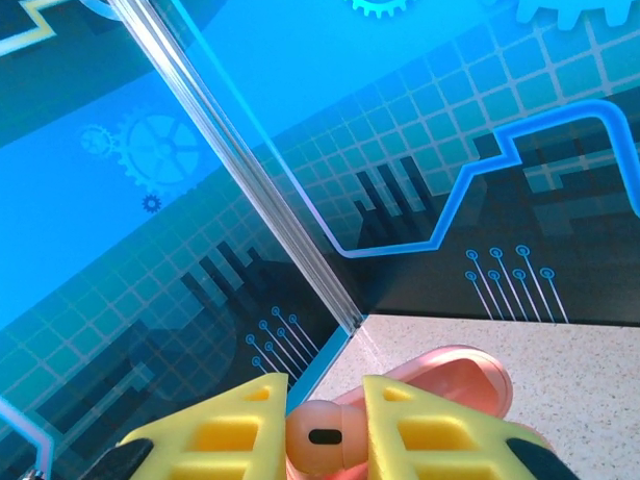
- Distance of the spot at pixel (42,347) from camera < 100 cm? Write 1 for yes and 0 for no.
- 1
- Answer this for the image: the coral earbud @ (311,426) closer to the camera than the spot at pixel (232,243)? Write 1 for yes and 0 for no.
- 1
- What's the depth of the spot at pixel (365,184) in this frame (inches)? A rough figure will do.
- That's 25 in.
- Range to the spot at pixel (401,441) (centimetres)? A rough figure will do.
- The depth is 6 cm.
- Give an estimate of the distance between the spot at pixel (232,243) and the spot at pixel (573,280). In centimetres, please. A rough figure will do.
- 54 cm
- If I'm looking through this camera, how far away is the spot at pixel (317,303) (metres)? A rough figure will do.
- Approximately 0.86 m.
